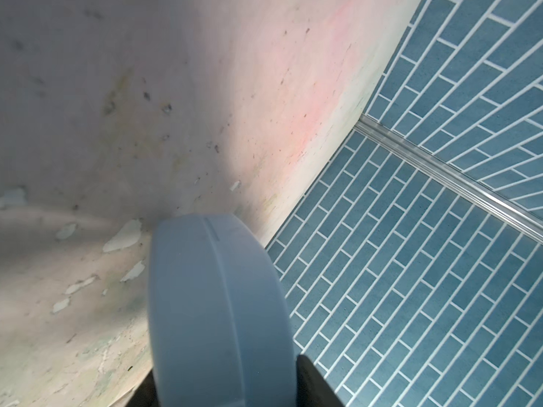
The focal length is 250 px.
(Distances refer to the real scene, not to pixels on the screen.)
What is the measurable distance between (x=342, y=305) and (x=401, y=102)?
0.497 m

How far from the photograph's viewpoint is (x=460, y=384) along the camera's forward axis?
66.2cm

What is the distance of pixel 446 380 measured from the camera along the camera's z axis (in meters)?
0.665

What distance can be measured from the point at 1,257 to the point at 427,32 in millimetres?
609

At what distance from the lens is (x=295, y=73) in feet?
0.542

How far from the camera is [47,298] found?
0.266 feet

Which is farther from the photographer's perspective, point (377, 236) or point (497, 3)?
point (377, 236)

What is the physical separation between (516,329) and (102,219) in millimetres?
915

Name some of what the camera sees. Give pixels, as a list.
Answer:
- alarm (219, 307)

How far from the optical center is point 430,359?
67.5 centimetres

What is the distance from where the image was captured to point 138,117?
74mm

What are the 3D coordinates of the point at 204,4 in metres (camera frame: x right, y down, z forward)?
(-0.020, -0.055, 0.074)

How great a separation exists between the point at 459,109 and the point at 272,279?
0.640 m

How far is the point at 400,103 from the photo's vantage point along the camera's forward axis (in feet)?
2.111

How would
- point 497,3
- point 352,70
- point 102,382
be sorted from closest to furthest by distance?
point 102,382, point 352,70, point 497,3

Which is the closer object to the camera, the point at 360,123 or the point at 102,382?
the point at 102,382

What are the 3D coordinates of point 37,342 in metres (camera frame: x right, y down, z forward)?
(-0.101, 0.056, 0.089)

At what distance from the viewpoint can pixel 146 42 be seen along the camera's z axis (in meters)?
0.064
